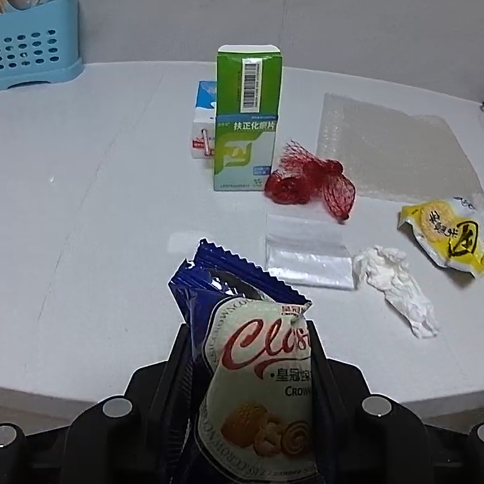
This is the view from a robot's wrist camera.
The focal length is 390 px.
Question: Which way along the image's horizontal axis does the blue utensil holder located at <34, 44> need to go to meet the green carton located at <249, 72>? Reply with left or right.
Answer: Right.

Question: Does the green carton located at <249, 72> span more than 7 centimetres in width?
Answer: No.

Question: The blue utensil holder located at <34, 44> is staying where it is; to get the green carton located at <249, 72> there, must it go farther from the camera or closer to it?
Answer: Farther.

